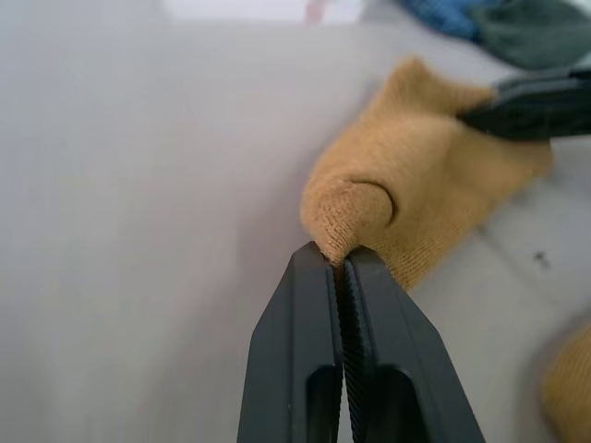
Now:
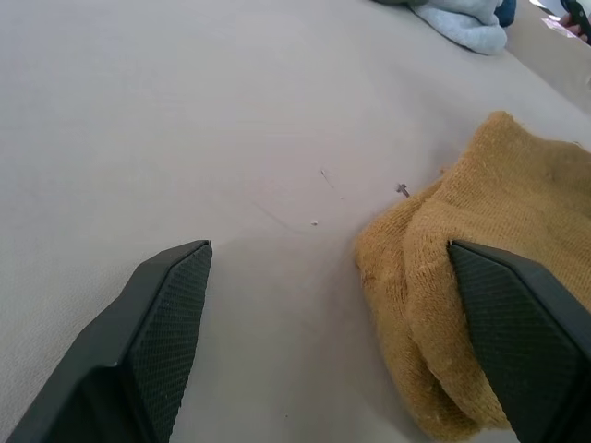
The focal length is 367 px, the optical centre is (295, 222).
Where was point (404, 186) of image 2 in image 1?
[537, 256]
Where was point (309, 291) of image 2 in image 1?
hidden
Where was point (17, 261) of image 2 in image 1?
[193, 259]
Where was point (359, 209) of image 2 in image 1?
[489, 271]
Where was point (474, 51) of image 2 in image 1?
out of view
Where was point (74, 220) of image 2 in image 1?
[237, 233]
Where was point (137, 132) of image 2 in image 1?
[292, 166]
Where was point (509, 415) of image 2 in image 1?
on the gripper
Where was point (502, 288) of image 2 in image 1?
on the gripper
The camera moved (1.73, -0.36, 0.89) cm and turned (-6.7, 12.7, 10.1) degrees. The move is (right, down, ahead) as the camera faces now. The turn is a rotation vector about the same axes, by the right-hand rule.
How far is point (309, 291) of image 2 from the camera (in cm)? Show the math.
Match in image 1: hidden, so can't triangulate
Estimated depth ≈ 11.2 cm
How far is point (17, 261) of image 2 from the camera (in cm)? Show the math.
Match in image 1: (193, 259)
Lens distortion: small
With the camera's turn undone = (193, 259) rotated by (6.7, -12.7, -10.1) degrees = (105, 244)
Shift in x = 105 - 17 = 88 px
Pixels from centre = 105 - 295 = -190 px
Depth = (focal length · move right - pixels from centre · move ahead) / shift = (367 · 1.73 - (-190) · 0.89) / 88 = (634.91 - (-169.1)) / 88 = 804.01 / 88 = 9.1 cm
